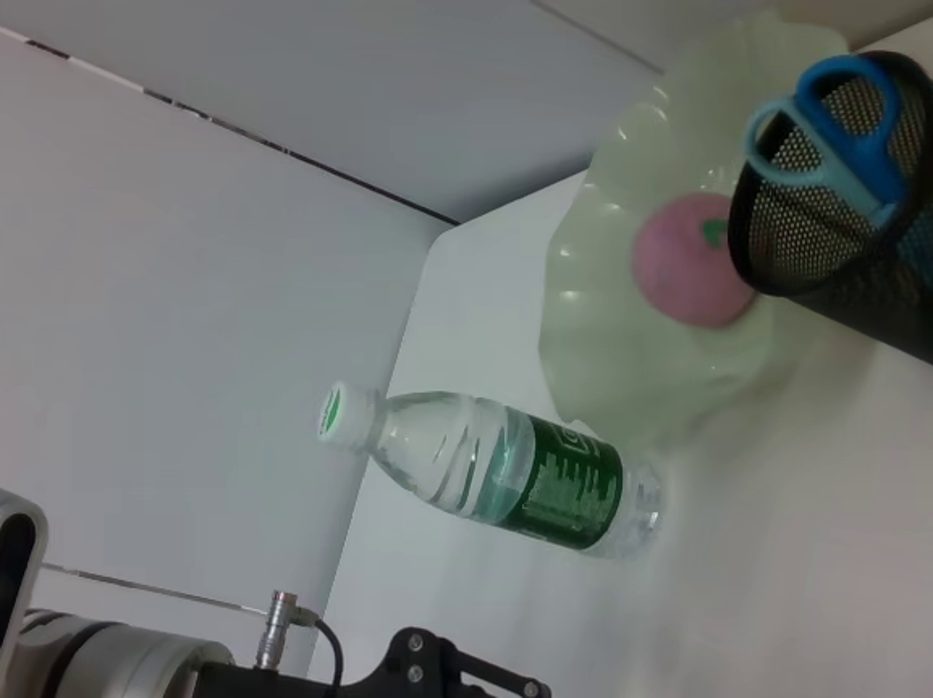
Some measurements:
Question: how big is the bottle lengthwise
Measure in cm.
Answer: 17.8 cm.

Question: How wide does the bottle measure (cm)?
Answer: 5.6 cm.

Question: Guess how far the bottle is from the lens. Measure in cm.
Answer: 46.0 cm.

